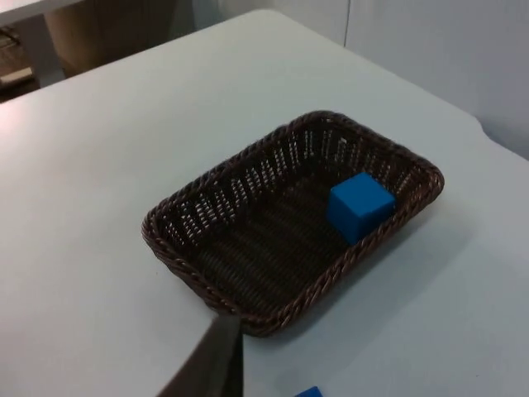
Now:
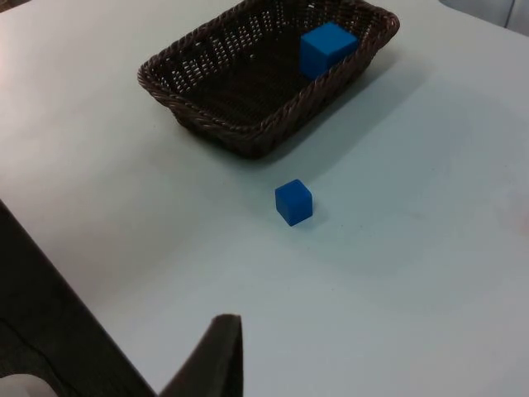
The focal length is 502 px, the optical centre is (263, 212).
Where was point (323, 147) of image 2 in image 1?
[348, 326]
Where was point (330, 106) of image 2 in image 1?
[358, 266]
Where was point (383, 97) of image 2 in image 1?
[420, 259]
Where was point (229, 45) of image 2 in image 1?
[249, 182]
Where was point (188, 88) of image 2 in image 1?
[199, 232]
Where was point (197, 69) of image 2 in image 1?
[211, 211]
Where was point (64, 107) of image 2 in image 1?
[58, 237]
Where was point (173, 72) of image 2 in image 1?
[184, 216]
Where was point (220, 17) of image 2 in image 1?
[241, 155]
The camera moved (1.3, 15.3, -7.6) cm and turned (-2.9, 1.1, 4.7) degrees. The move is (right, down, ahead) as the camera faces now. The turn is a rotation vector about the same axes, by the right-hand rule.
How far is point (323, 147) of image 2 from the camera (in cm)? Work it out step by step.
Same point in image 1: (348, 326)
Lens distortion: small
Without the rotation = (348, 326) rotated by (2.9, -1.1, -4.7) degrees = (345, 292)
Parallax in y = 292 − 147 = 145 px
Pixels from centre = 292 − 212 = 80 px
Depth = (focal length × move down − pixels from centre × move ahead) / parallax = (502 × 15.3 − 80 × (-7.6)) / 145 = (7680.6 − (-608)) / 145 = 8288.6 / 145 = 57.2 cm
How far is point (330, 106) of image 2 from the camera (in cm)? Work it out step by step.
Same point in image 1: (358, 266)
Lens distortion: small
Without the rotation = (358, 266) rotated by (2.9, -1.1, -4.7) degrees = (351, 233)
Parallax in y = 233 − 106 = 127 px
Pixels from centre = 233 − 212 = 21 px
Depth = (focal length × move down − pixels from centre × move ahead) / parallax = (502 × 15.3 − 21 × (-7.6)) / 127 = (7680.6 − (-159.6)) / 127 = 7840.2 / 127 = 61.7 cm
